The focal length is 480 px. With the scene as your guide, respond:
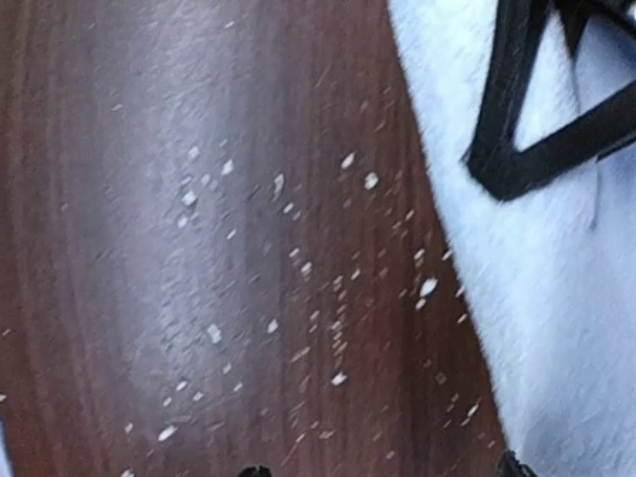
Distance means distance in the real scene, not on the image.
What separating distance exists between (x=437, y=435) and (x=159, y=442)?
10.6 centimetres

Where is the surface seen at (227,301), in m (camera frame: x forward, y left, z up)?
(0.164, 0.031, -0.022)

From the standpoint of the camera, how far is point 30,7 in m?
0.163

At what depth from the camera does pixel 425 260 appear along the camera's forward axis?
0.517 ft

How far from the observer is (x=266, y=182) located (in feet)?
0.525

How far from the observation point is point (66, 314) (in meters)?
0.170

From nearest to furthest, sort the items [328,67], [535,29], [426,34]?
[535,29] → [426,34] → [328,67]

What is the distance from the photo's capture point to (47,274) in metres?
0.169

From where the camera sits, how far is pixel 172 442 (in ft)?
0.557

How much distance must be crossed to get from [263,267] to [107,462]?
0.109 m

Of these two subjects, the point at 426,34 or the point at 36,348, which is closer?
the point at 426,34

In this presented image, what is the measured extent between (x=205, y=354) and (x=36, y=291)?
7.5 centimetres

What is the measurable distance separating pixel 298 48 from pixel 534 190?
9.1cm

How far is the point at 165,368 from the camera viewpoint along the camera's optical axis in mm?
168

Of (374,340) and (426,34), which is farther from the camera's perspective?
(374,340)

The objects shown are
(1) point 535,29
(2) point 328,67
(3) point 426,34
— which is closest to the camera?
(1) point 535,29

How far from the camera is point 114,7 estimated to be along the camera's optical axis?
16.0 centimetres

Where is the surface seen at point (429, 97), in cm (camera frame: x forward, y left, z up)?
(12.9, -3.1, 4.0)

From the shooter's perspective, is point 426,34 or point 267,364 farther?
point 267,364

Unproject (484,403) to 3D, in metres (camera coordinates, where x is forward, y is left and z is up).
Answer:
(0.159, -0.059, -0.060)

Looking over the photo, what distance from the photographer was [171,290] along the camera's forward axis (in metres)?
0.165

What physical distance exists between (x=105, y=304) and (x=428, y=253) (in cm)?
11.8
